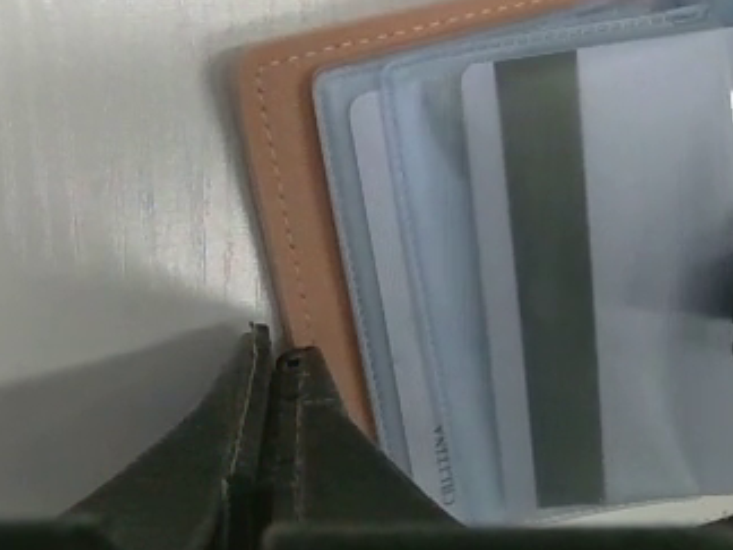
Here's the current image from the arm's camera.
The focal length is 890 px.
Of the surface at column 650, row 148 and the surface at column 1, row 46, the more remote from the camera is the surface at column 650, row 148.
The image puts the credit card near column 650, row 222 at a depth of 5.9 inches.
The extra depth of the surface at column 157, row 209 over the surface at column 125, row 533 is 2.5 inches.
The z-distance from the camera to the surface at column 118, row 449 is 5.5 inches.
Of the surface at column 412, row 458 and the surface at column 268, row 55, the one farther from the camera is the surface at column 412, row 458.
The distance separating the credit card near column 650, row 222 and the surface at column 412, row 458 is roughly 2.3 inches.
